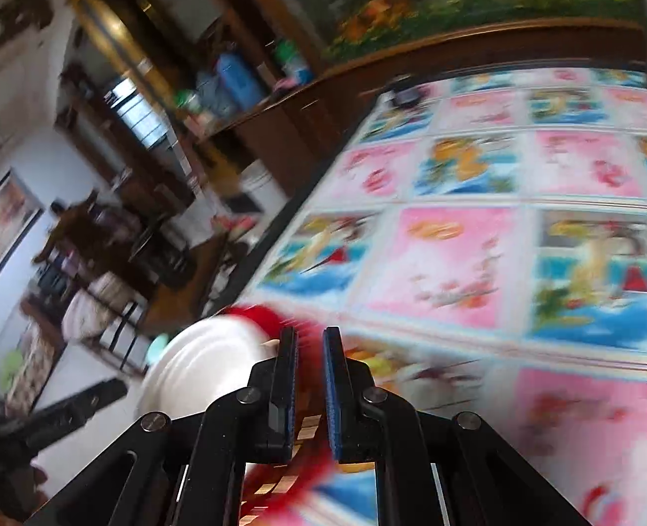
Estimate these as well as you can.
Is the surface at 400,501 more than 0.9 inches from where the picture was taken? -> Yes
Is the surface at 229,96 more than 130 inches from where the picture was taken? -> No
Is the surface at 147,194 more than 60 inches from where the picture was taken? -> Yes
